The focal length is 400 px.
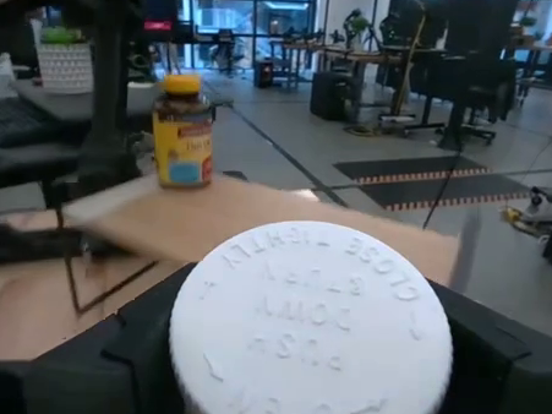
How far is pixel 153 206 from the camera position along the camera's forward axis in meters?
0.454

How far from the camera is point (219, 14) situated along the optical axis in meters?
5.750

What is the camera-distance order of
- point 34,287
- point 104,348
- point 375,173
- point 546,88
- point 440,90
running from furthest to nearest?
point 546,88
point 440,90
point 375,173
point 34,287
point 104,348

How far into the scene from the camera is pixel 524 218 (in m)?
2.715

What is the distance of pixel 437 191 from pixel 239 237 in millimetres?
3270

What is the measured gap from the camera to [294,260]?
0.263 ft

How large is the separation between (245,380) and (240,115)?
5.135m

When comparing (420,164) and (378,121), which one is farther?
(378,121)

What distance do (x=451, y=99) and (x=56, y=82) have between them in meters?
4.125

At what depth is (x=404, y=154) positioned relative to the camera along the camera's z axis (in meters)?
3.899

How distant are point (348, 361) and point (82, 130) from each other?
37.26 inches

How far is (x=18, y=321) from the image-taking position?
474 millimetres

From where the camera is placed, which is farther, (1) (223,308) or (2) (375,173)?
(2) (375,173)

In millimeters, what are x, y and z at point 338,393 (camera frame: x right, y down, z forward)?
(9, 28, 61)

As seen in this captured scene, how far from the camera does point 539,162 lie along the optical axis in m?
3.857

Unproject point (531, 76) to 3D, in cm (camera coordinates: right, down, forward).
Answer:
(333.3, -170.1, 531.6)

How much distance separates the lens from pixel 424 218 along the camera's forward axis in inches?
105.49

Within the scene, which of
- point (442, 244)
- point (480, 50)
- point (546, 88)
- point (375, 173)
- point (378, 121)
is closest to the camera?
point (442, 244)

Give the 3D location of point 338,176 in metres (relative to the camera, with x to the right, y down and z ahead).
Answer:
(0.506, -0.245, 3.296)

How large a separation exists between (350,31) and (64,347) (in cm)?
564.7

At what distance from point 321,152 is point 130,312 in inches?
151.51

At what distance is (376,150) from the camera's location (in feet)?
13.195

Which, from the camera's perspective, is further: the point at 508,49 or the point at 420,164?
the point at 508,49
